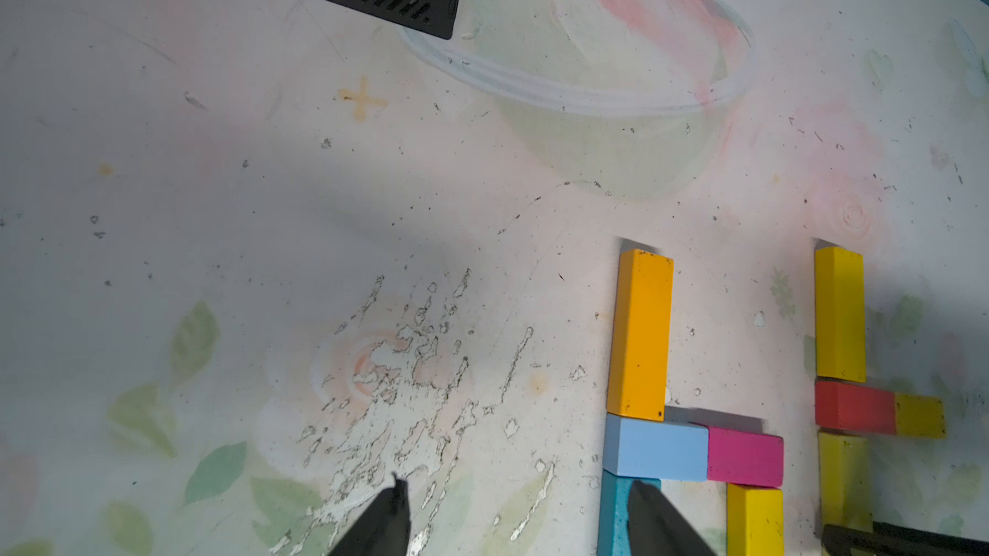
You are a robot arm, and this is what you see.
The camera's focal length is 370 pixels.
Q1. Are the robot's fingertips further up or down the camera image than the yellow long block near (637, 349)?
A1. Down

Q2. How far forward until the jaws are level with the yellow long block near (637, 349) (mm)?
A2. Approx. 106 millimeters

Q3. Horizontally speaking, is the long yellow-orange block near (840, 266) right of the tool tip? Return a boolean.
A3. True

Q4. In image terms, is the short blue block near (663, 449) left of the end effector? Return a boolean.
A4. False

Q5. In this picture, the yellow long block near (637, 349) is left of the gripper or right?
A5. Right

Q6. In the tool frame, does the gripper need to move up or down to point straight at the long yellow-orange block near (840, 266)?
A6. Down

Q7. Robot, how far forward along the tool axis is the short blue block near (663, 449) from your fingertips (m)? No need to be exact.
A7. Approx. 0.08 meters

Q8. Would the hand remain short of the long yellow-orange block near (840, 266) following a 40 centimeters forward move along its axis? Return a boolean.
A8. False

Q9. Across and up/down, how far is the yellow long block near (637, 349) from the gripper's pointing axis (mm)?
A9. Right 66 millimeters; down 42 millimeters

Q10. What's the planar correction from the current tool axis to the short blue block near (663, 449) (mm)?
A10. Right 79 millimeters; down 87 millimeters

